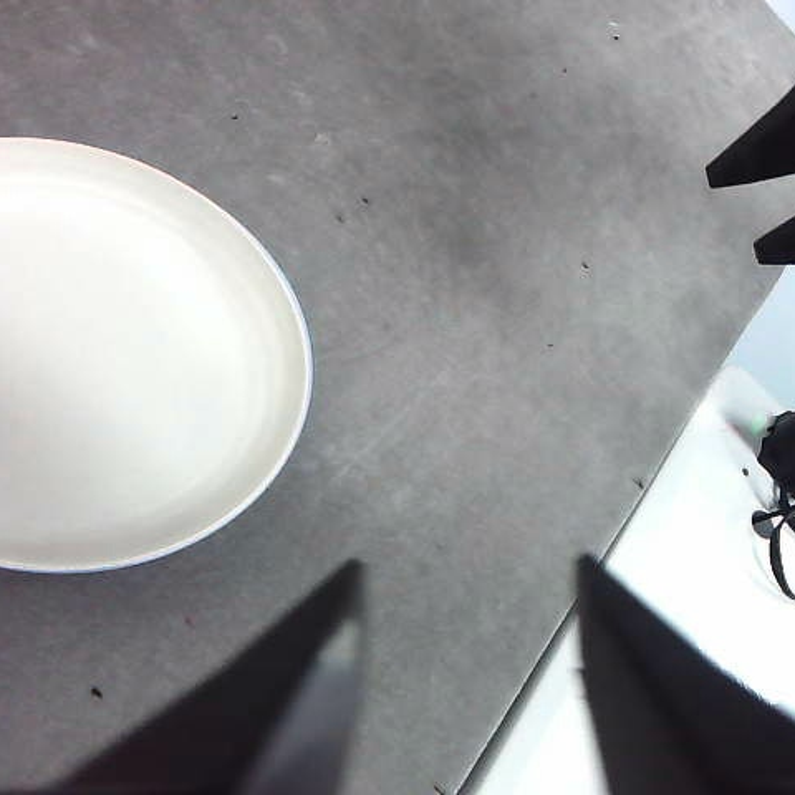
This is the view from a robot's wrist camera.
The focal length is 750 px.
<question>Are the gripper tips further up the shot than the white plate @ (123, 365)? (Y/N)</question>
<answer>N</answer>
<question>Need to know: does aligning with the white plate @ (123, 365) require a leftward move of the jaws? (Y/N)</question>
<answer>Y</answer>
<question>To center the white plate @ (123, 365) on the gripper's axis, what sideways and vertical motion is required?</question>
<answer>15.9 cm left, 3.5 cm down</answer>
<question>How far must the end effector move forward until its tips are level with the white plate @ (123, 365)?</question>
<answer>22.0 cm</answer>
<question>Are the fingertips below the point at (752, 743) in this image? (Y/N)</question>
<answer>N</answer>
